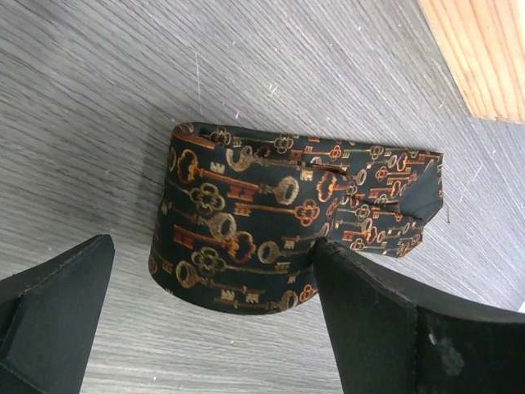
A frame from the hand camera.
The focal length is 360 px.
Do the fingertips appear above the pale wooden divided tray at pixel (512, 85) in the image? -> no
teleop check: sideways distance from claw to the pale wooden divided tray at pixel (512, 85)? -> right 0.186 m
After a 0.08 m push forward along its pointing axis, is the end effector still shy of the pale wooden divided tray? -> yes
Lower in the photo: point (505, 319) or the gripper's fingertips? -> point (505, 319)
